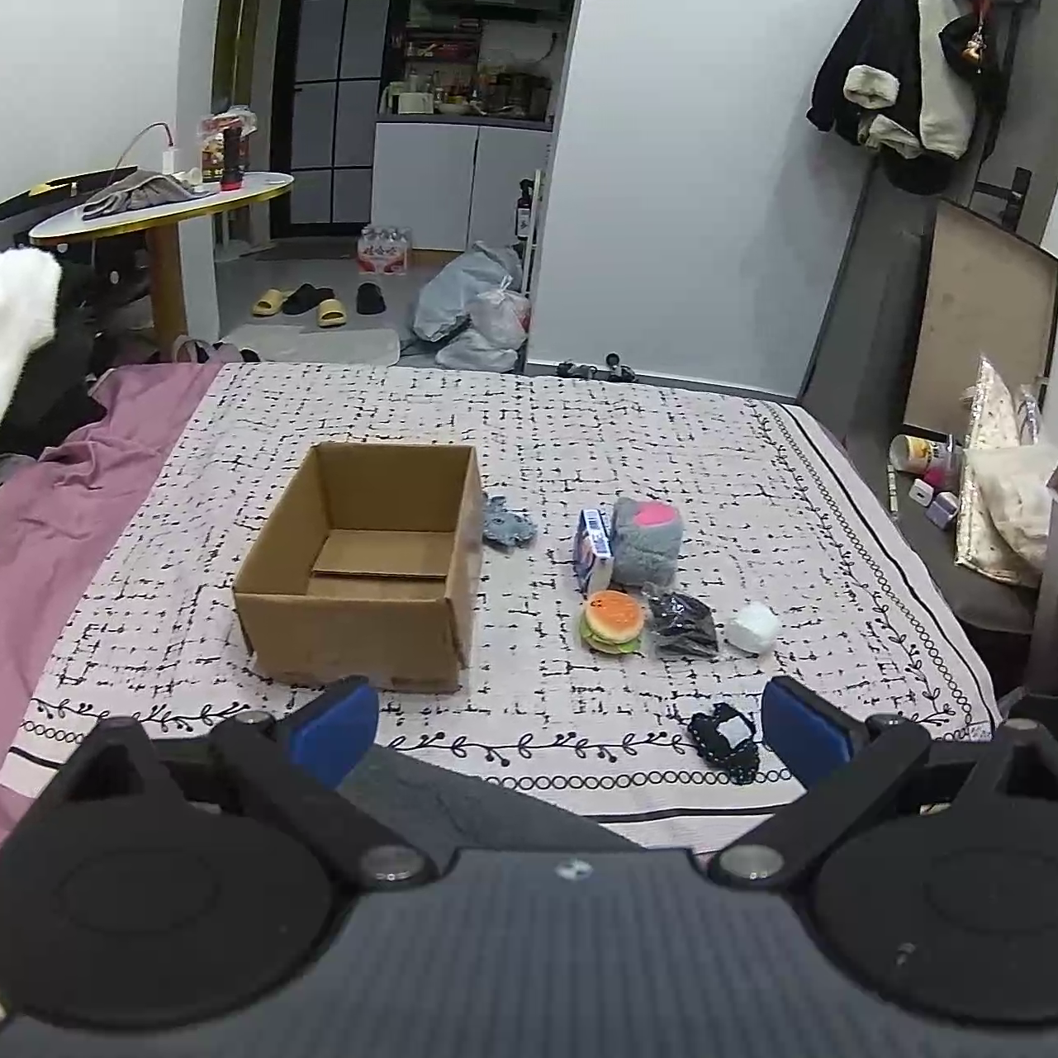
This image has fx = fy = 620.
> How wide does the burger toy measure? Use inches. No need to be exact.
Somewhere near 2 inches.
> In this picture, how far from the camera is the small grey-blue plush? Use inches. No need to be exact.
Depth: 23 inches.
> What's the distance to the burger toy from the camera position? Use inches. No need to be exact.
Roughly 19 inches.
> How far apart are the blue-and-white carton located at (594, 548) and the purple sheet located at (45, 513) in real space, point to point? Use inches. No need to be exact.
Close to 25 inches.
